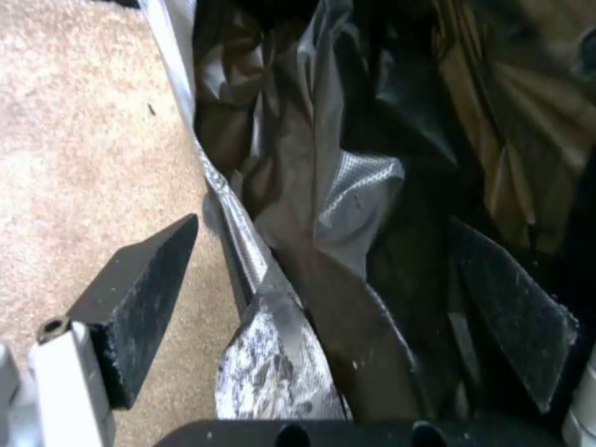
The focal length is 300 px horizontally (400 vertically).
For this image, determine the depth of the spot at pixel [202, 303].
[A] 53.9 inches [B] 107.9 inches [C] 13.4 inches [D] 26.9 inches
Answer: C
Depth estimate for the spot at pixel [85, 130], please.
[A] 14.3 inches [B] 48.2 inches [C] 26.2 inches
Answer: A
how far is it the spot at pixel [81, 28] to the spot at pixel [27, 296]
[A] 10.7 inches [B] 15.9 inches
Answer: A
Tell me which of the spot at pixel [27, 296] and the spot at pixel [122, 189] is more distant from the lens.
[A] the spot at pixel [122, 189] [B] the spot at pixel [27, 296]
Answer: A
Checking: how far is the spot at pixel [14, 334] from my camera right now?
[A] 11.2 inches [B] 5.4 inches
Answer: A
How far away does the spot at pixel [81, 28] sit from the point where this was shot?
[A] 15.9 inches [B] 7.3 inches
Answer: A
